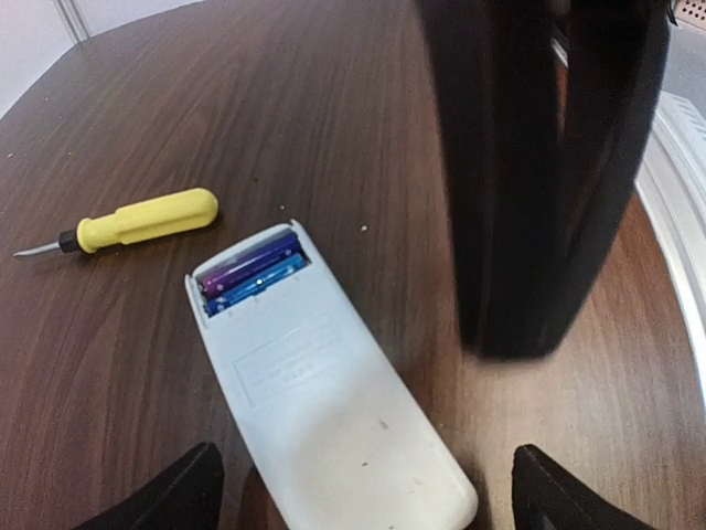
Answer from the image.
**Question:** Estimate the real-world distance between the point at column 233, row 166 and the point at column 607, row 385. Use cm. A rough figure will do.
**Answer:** 21 centimetres

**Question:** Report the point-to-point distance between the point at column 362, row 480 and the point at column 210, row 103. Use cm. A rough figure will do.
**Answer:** 25 centimetres

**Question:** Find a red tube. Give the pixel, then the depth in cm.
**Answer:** I don't see the red tube anywhere in the frame.

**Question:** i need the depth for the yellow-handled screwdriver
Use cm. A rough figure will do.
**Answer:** 16 centimetres

